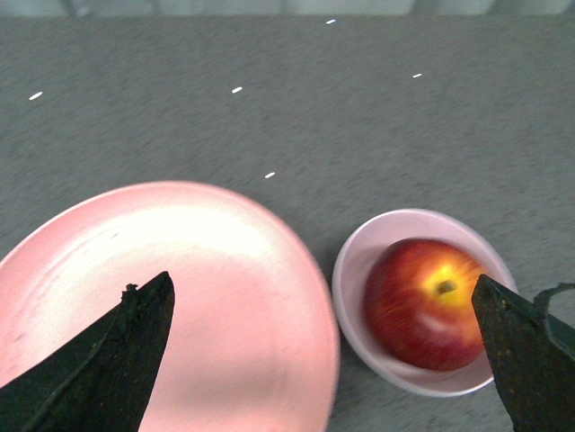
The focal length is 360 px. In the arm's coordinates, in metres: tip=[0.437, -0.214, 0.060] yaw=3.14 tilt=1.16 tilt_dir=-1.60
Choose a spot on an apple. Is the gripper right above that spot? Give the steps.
Apple: pixel (418, 310)
Spot straight below the gripper: (283, 395)
Offset right in the picture ≈ 0.069 m
Offset up in the picture ≈ 0.033 m
Picture right, in the arm's axes = (cos(yaw), sin(yaw)) = (cos(3.14), sin(3.14)) = (-1.000, 0.002)
Picture up, in the arm's axes = (-sin(yaw), cos(yaw)) = (-0.002, -1.000)
Move = offset right × picture right + offset up × picture up = 0.069 × (-1.000, 0.002) + 0.033 × (-0.002, -1.000) = (-0.069, -0.033) m
New position = tip + move = (0.437, -0.214) + (-0.069, -0.033) = (0.368, -0.247) m
Length of the move = √((-0.069)² + (-0.033)²) = 0.076 m
Lined up (within 0.02 m)? 0.076 ≥ 0.02, so no
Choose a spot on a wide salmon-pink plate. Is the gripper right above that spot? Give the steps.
Wide salmon-pink plate: pixel (250, 364)
Spot straight below the gripper: (283, 395)
Offset right in the picture ≈ -0.022 m
Offset up in the picture ≈ 0.018 m
Picture right, in the arm's axes = (cos(yaw), sin(yaw)) = (cos(3.14), sin(3.14)) = (-1.000, 0.002)
Picture up, in the arm's axes = (-sin(yaw), cos(yaw)) = (-0.002, -1.000)
Move = offset right × picture right + offset up × picture up = -0.022 × (-1.000, 0.002) + 0.018 × (-0.002, -1.000) = (0.022, -0.018) m
New position = tip + move = (0.437, -0.214) + (0.022, -0.018) = (0.459, -0.232) m
Length of the move = √(0.022² + (-0.018)²) = 0.028 m
Lined up (within 0.02 m)? 0.028 ≥ 0.02, so no
